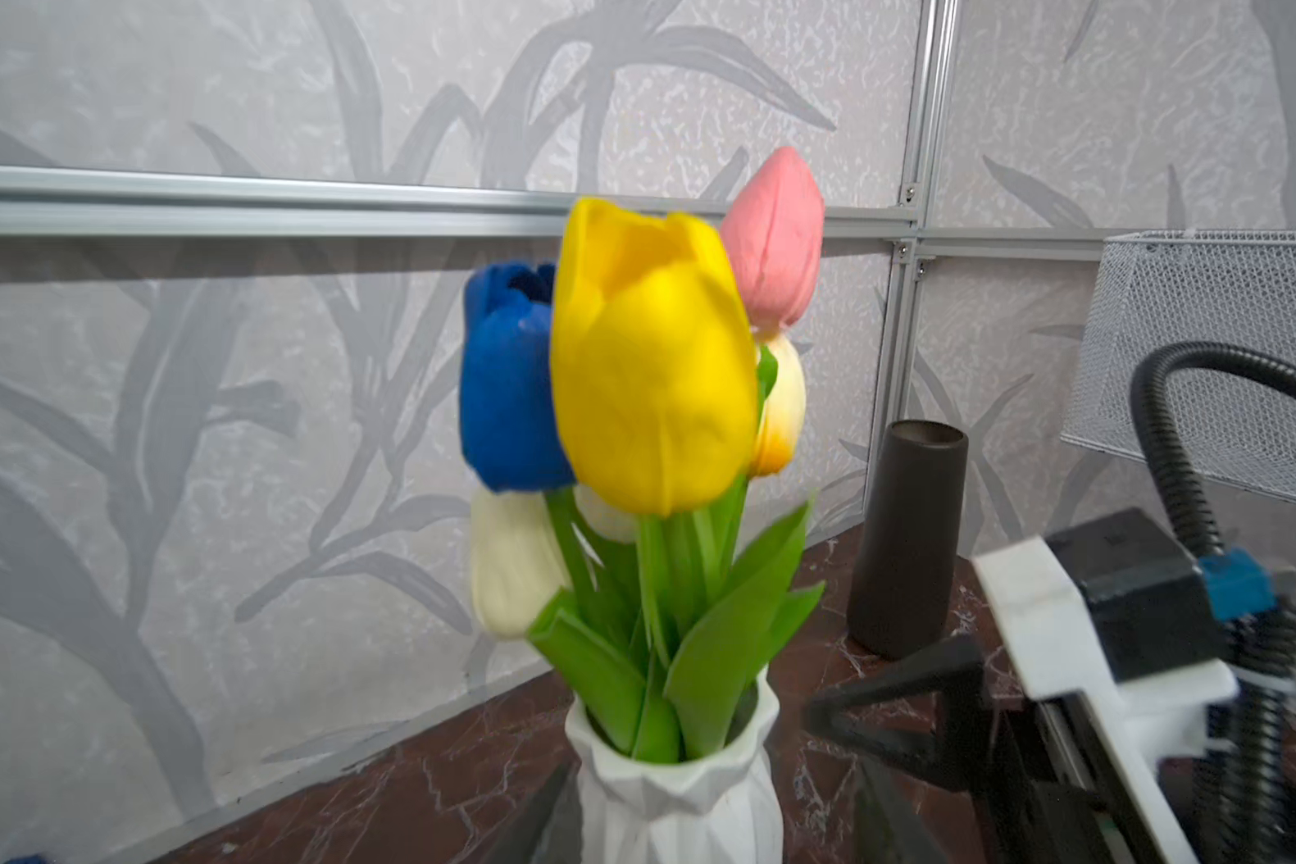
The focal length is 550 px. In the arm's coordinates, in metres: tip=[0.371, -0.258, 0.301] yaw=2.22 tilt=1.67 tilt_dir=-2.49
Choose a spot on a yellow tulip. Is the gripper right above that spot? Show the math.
Yellow tulip: at (651, 334)
Where the gripper would land: (712, 797)
Error right in the picture ≈ -0.006 m
Error up in the picture ≈ 0.000 m
Picture right, in the arm's axes = (cos(yaw), sin(yaw)) = (cos(2.22), sin(2.22)) = (-0.605, 0.797)
Picture up, in the arm's axes = (-sin(yaw), cos(yaw)) = (-0.797, -0.605)
Move = error right × picture right + error up × picture up = -0.006 × (-0.605, 0.797) + 0.000 × (-0.797, -0.605) = (0.004, -0.005) m
Target = tip + move = (0.371, -0.258) + (0.004, -0.005) = (0.375, -0.263) m
Distance to move = √(0.004² + (-0.005)²) = 0.006 m
Lined up (within 0.02 m)? 0.006 < 0.02, so yes
